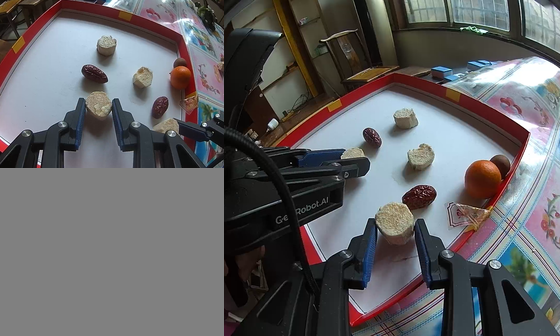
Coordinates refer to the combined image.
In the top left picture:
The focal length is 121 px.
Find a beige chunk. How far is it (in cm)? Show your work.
Location: (99, 107)
Opposite edges: (88, 96), (110, 112)
Size in pixels = sqrt((110 - 88)^2 + (112 - 96)^2) = 27 px
Actual size: about 2.7 cm
Distance from the camera = focal length * actual size / size in pixels = 121 * 2.7 / 27 = 12.1 cm
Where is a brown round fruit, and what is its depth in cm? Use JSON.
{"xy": [180, 63], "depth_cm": 15.9}
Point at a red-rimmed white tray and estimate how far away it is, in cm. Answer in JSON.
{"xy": [21, 40], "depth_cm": 14.5}
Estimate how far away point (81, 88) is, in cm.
14.2
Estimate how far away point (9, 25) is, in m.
1.279
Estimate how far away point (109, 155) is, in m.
0.107
